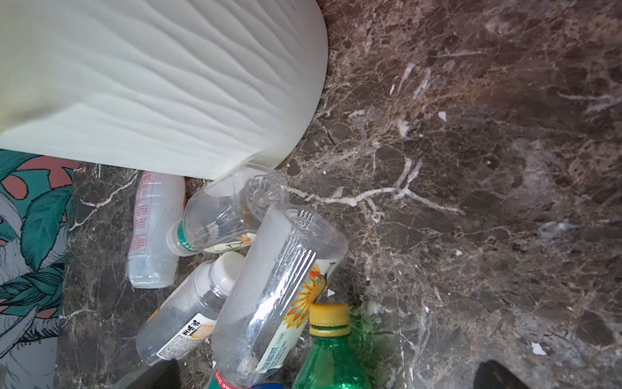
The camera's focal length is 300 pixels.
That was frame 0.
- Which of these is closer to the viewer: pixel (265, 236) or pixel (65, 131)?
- pixel (65, 131)
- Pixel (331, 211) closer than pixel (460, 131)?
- no
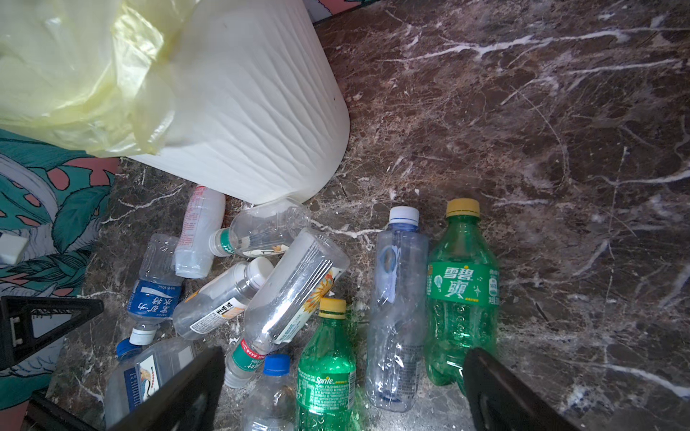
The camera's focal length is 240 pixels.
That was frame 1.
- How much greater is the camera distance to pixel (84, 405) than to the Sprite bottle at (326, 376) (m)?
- 0.206 metres
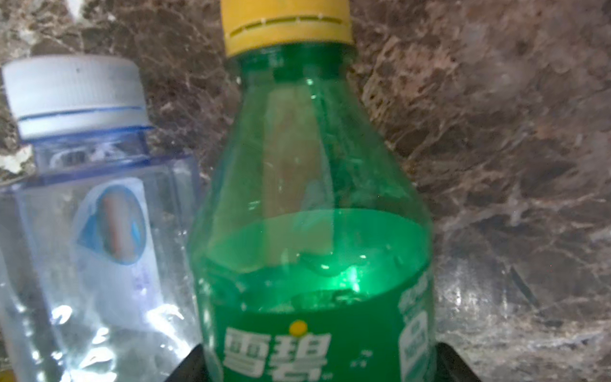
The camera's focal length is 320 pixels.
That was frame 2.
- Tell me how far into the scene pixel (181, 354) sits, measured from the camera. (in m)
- 0.094 metres
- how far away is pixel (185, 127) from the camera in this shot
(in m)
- 0.123 metres
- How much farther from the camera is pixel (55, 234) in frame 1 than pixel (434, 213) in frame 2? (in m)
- 0.432 metres
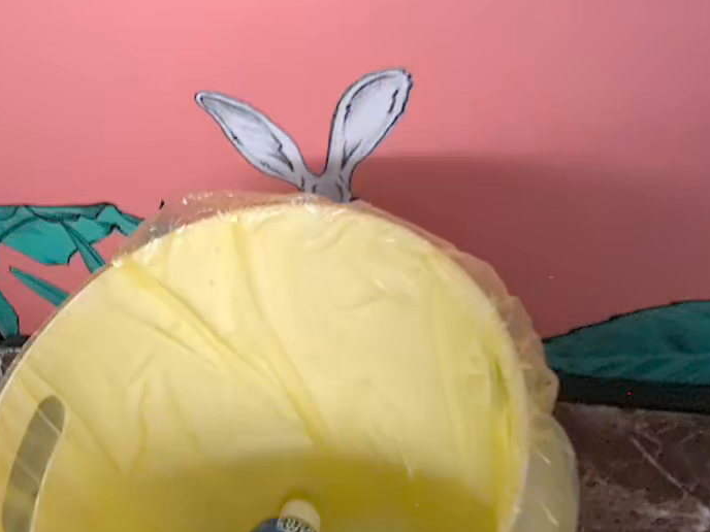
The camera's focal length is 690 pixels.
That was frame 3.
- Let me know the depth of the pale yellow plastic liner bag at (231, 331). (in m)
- 0.430 metres
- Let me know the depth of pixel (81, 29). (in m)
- 0.513 metres
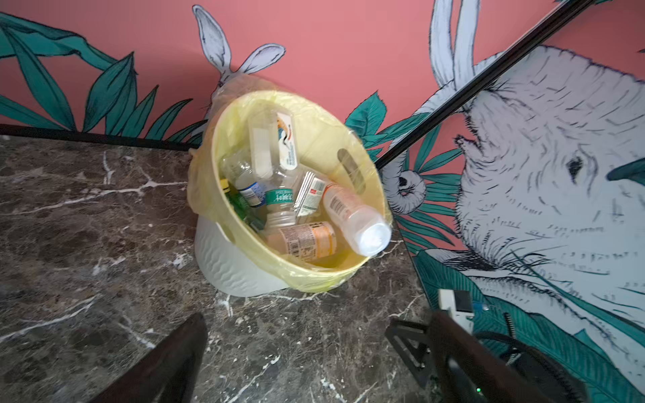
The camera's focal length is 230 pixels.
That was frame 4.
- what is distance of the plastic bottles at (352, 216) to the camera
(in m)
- 0.292 metres
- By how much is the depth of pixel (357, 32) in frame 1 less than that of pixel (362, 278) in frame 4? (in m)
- 0.242 metres
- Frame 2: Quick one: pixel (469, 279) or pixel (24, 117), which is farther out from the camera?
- pixel (469, 279)
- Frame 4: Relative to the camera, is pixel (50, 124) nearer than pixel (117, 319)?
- no
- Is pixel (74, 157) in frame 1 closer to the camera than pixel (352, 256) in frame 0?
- no
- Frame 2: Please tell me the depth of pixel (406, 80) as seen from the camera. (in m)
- 0.104 metres
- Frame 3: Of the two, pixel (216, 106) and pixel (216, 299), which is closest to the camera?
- pixel (216, 299)
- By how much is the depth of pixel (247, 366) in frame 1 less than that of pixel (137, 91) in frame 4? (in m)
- 0.140 metres
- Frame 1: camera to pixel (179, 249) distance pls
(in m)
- 0.355 metres
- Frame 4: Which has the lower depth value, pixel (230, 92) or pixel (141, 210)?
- pixel (230, 92)
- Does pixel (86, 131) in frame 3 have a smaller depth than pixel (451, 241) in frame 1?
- no
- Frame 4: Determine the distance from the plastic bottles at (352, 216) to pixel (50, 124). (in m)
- 0.594 metres
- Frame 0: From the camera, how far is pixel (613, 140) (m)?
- 0.167 metres
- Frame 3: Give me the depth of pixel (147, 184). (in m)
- 0.619 metres
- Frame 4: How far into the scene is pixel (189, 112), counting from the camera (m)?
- 0.502 metres
